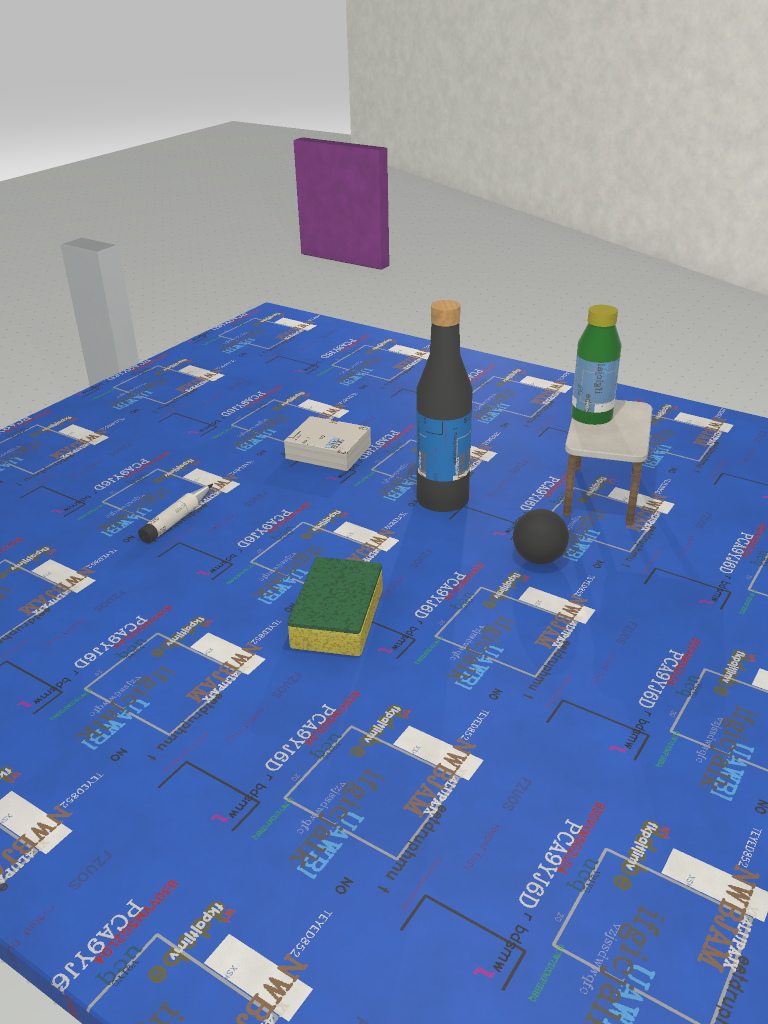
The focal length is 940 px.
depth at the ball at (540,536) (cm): 93.6
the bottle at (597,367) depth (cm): 99.8
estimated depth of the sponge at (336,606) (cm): 86.7
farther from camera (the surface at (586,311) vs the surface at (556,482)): surface at (586,311)
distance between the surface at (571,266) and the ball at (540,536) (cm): 322.8
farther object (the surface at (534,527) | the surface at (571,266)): surface at (571,266)
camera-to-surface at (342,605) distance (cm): 86.8
